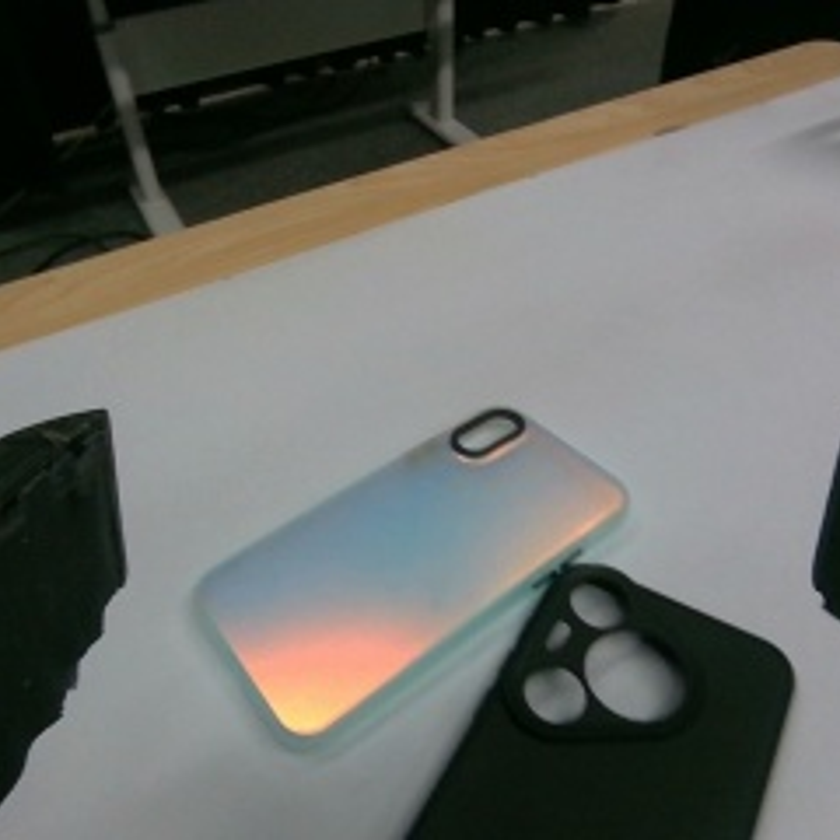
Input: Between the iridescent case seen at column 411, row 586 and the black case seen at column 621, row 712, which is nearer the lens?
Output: The black case is the nearer one.
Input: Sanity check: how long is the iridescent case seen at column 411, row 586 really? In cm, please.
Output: It comes to about 15.2 cm.
